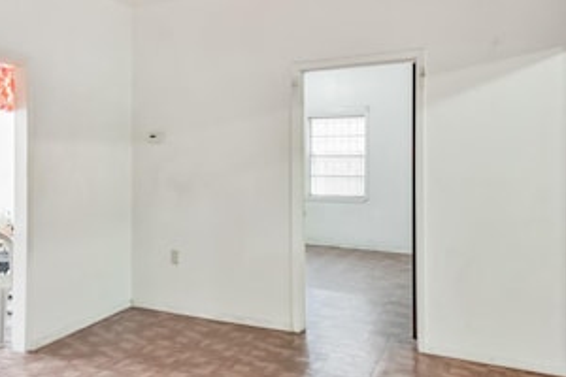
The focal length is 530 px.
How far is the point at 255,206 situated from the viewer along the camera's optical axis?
170 inches

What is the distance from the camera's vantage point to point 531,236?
12.3 ft

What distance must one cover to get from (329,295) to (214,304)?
4.71 feet

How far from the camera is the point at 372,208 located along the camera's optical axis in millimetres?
8003

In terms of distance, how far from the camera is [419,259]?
13.1 feet

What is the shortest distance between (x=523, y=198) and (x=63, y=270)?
3191 millimetres

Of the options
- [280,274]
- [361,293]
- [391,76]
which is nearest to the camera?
[280,274]

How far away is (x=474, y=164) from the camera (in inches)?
150

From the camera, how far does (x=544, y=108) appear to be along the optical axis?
12.0 feet

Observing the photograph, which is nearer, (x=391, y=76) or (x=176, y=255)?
(x=176, y=255)

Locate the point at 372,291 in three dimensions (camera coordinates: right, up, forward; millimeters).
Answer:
(829, -1016, 5704)

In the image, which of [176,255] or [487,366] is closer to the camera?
[487,366]

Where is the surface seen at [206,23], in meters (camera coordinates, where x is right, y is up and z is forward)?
(-0.65, 1.39, 4.35)

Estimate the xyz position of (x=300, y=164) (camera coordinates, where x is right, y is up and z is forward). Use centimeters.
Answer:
(10, 19, 421)

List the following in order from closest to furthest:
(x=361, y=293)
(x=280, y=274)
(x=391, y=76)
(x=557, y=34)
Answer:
(x=557, y=34) < (x=280, y=274) < (x=361, y=293) < (x=391, y=76)

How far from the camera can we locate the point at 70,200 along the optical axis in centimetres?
392

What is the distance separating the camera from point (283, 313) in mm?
4301

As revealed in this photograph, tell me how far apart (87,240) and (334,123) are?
16.0 feet

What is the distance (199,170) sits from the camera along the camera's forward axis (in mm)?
4464

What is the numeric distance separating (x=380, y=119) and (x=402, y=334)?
164 inches

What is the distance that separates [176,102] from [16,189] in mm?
1574

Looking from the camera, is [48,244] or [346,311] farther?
[346,311]

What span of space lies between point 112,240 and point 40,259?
0.88 metres
